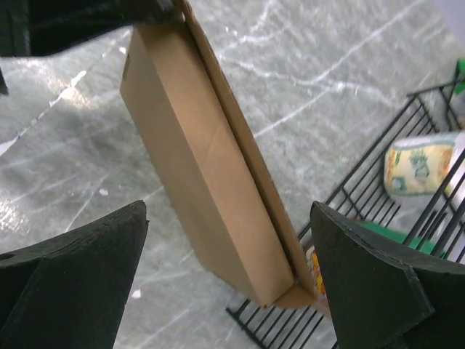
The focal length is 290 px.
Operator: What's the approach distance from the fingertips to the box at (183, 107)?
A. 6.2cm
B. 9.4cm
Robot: A
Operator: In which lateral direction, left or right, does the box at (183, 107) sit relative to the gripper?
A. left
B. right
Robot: A
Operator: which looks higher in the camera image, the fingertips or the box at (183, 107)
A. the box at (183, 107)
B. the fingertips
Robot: A
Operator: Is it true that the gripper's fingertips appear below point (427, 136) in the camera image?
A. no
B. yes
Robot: B
